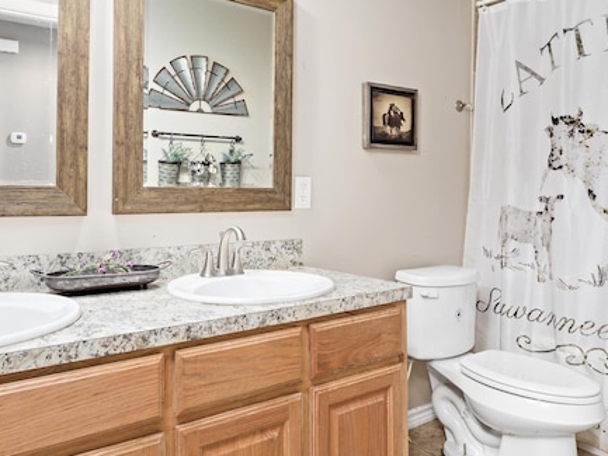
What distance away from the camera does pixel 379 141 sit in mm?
2166

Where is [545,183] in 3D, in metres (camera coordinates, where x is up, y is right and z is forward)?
(0.20, 1.07, 2.26)

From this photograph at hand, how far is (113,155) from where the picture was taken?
4.81 ft

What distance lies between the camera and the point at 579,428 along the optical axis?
68.6 inches

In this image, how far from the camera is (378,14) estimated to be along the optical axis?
2150 millimetres

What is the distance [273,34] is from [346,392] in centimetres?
127

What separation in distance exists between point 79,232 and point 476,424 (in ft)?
5.77

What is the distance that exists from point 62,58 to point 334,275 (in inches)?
42.9

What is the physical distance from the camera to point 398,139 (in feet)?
7.35

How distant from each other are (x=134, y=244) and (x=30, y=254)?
304mm

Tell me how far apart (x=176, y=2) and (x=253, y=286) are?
0.98m

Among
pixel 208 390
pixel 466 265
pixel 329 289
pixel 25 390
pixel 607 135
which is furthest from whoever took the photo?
pixel 466 265

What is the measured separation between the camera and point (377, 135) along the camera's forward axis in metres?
2.16

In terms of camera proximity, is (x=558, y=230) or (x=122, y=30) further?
(x=558, y=230)

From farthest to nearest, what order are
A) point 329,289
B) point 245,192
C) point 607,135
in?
point 607,135
point 245,192
point 329,289

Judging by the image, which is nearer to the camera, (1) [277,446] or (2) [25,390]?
(2) [25,390]

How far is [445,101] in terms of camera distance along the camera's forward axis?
2.47 metres

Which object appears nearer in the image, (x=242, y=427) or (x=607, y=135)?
(x=242, y=427)

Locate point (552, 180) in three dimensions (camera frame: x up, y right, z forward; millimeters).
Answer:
(214, 1088, 2238)

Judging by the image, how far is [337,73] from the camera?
2.02 meters

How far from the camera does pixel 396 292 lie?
59.4 inches

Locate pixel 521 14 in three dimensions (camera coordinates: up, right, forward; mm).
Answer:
(1007, 1019, 2338)

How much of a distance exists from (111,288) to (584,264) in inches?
74.4
